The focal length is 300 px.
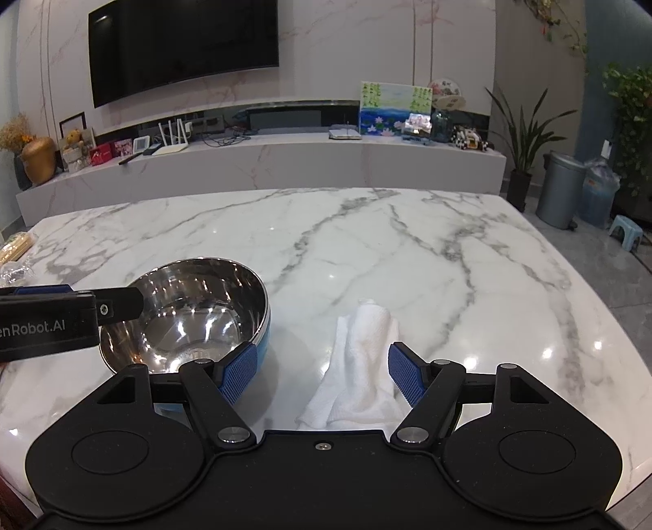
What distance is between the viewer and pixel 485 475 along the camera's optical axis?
41 mm

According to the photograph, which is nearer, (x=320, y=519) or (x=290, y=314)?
(x=320, y=519)

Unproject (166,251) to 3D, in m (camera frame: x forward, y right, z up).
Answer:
(0.379, -0.217, 0.031)

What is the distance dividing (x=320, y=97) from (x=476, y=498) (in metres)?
1.654

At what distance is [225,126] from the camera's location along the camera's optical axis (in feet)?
4.881

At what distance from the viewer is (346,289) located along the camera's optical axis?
313 mm

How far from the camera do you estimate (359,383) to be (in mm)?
194

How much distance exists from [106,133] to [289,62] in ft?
4.074

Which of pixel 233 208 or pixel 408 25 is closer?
pixel 233 208

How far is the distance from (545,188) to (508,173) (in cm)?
24.0

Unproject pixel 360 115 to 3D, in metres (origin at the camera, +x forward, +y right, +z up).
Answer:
(1.416, 0.185, 0.820)

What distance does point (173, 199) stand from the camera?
21.15 inches

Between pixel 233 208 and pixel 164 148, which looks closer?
pixel 233 208

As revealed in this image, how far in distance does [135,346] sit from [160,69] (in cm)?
167.8

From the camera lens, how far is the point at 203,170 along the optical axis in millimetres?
1367

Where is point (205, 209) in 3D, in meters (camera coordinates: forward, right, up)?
(0.486, -0.202, 0.111)

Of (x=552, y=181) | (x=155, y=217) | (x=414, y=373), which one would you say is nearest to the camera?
(x=414, y=373)

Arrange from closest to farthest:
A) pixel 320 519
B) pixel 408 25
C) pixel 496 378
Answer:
pixel 320 519, pixel 496 378, pixel 408 25

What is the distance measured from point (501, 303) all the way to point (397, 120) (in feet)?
4.610

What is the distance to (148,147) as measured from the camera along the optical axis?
1.442 m

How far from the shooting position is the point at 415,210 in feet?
1.542

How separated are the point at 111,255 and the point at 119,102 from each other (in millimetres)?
1655

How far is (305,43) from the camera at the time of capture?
1.205m
